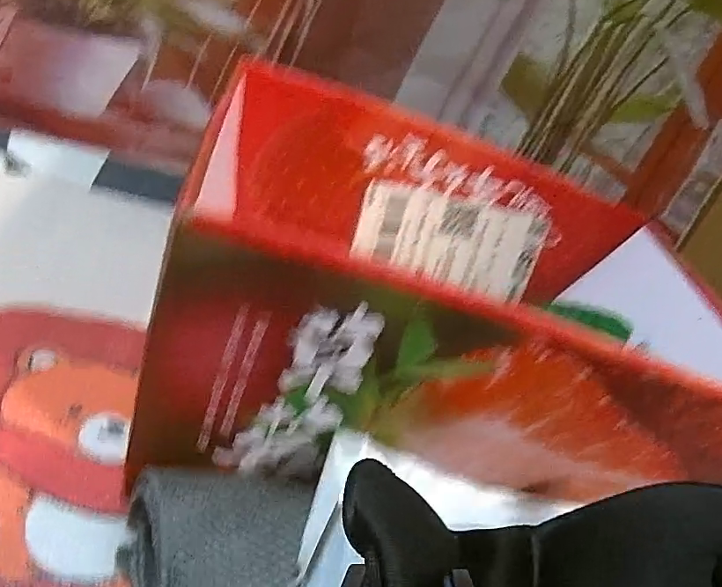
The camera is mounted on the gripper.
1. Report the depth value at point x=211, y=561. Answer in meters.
0.198 m
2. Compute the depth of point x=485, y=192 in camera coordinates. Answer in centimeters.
43.0 cm
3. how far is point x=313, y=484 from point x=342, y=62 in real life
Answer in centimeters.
49.4 cm
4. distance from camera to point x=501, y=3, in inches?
23.7 in
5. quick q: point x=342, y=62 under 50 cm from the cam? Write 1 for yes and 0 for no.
0
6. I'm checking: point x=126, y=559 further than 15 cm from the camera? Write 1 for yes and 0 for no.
1
